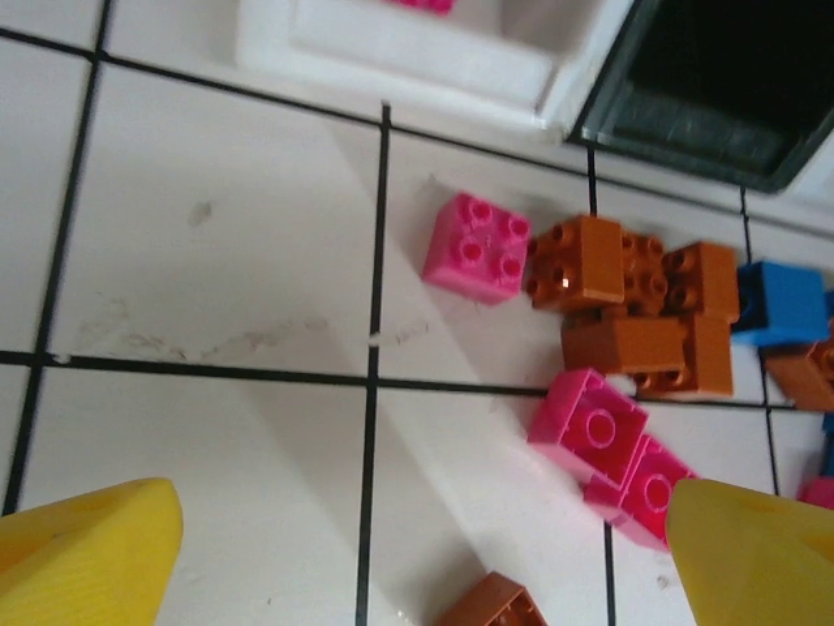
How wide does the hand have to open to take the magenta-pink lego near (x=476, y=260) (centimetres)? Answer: 3.6 centimetres
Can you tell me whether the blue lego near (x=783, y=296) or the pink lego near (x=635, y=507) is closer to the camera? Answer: the pink lego
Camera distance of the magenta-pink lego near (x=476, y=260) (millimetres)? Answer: 178 millimetres
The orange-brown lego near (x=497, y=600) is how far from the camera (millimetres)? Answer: 161 millimetres
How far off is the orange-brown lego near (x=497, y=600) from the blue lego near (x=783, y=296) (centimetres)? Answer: 17.6 centimetres
